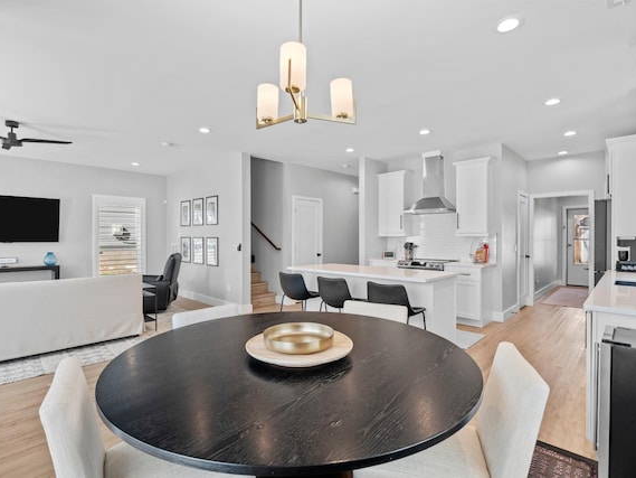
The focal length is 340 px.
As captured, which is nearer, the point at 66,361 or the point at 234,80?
the point at 66,361

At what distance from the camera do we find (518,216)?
5.66 m

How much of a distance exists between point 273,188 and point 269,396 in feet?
18.9

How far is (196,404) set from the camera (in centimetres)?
94

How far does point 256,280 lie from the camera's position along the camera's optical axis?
21.4 feet

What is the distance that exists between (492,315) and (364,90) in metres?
3.87

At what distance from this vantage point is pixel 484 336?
4.36 m

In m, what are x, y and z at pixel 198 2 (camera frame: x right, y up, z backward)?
(-0.70, 1.37, -1.97)

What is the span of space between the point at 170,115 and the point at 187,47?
1.57m

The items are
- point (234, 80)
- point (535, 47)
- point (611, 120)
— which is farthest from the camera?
point (611, 120)

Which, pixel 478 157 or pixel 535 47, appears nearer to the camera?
pixel 535 47

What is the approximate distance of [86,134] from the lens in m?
4.58

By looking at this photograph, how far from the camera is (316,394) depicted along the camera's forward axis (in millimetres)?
1014

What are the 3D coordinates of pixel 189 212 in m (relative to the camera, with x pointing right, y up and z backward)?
(-2.62, 0.55, -6.88)

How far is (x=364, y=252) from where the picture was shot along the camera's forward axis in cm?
596

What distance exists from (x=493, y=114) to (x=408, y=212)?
194 cm

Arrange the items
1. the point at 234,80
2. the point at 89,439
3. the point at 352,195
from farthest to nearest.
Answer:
the point at 352,195, the point at 234,80, the point at 89,439

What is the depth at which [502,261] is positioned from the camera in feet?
16.9

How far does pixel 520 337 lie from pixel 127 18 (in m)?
5.06

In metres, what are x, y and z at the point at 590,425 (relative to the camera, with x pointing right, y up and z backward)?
(1.66, -1.14, -2.13)

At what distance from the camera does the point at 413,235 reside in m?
6.08

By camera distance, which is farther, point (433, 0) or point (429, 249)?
point (429, 249)

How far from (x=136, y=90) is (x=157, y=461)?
3154 mm
